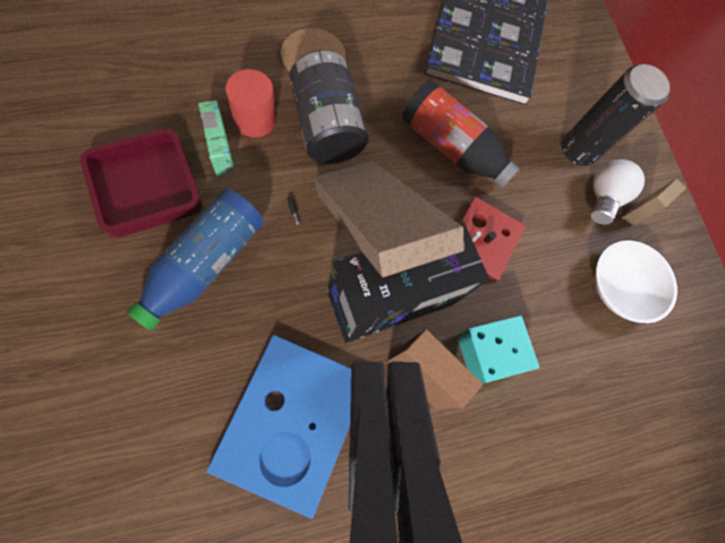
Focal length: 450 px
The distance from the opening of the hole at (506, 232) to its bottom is 8 millimetres.
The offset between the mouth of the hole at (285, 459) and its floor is 6 millimetres.
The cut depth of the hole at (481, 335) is 15 millimetres.
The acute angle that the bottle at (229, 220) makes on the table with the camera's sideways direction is 54 degrees.
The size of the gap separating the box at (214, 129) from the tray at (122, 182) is 26 millimetres.
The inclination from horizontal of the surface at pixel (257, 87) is 0 degrees.
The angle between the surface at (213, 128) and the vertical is 90 degrees.
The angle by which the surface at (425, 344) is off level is 0 degrees.
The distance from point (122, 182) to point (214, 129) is 123 millimetres.
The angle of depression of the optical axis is 72 degrees.
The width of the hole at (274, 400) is 21 millimetres.
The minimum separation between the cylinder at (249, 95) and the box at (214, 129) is 13 millimetres.
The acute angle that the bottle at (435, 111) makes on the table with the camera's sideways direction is 42 degrees.
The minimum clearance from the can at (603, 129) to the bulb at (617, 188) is 13 millimetres.
